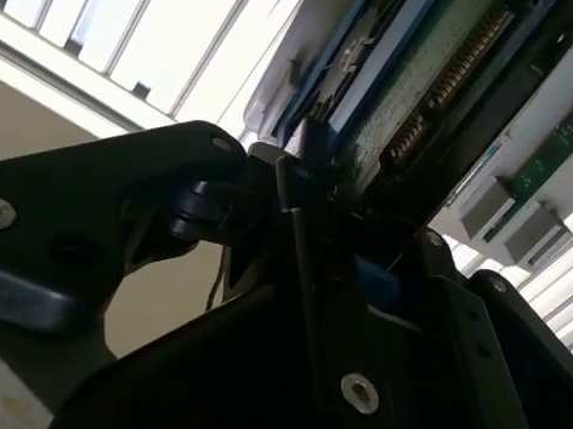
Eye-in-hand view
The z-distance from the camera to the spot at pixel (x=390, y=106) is 12.3cm.
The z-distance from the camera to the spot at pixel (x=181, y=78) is 26.7cm.
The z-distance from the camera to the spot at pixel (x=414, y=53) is 12.2cm.
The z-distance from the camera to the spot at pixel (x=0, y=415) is 6.6cm.
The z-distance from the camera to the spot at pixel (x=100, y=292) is 7.1cm.
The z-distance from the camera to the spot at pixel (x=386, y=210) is 11.7cm.
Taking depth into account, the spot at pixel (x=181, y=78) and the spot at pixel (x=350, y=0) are 11.1cm apart.
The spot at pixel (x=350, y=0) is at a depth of 19.7cm.
